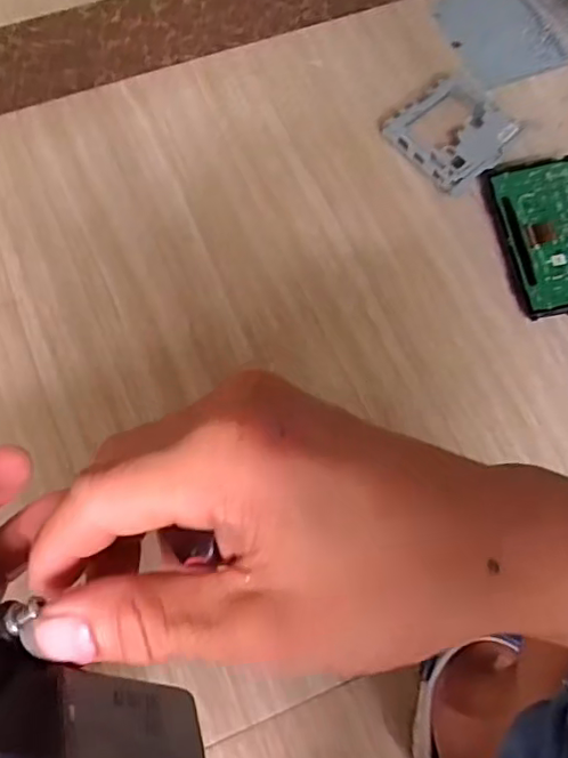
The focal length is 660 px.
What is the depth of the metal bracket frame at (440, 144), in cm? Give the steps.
Endpoints: (416, 97), (492, 168)
Real size ~ 12.9 cm
Size in the image = sqrt((492 - 416)**2 + (168 - 97)**2) = 104 px
Distance = focal length * real size / size in the image = 660 * 12.9 / 104 = 81.9 cm
